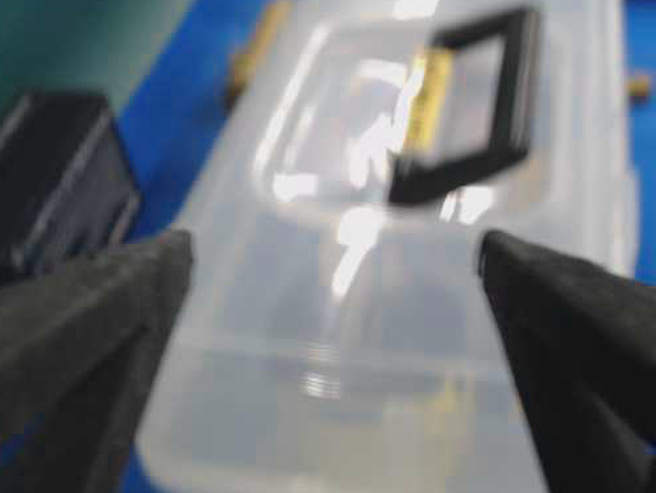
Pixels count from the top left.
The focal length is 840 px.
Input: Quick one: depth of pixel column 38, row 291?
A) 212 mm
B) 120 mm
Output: B
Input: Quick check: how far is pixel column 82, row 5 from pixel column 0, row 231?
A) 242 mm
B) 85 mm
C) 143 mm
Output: A
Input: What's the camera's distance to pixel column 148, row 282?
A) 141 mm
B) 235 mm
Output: A
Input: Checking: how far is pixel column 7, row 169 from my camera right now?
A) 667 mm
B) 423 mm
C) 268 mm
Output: B
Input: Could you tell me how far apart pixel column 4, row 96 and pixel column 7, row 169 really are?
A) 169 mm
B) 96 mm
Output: B
